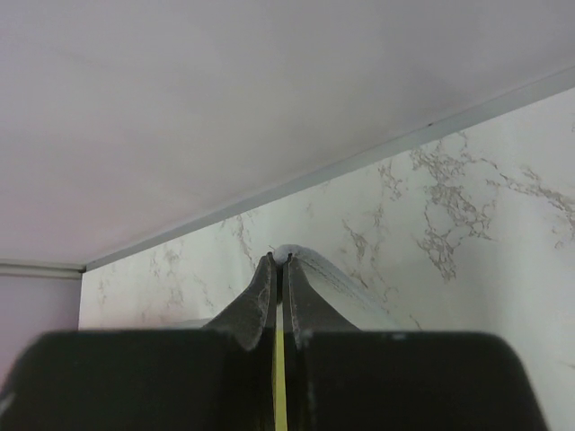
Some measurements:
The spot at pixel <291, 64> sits 26 cm from the camera.
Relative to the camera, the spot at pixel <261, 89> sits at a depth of 29 cm.
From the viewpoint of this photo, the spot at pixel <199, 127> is 33 cm away.
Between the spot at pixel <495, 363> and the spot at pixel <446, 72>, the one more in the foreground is the spot at pixel <495, 363>.
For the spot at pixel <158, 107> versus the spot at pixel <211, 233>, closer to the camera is the spot at pixel <158, 107>.
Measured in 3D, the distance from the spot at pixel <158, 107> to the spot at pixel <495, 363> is 31 cm.
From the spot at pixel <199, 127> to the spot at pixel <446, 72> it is 22 cm.
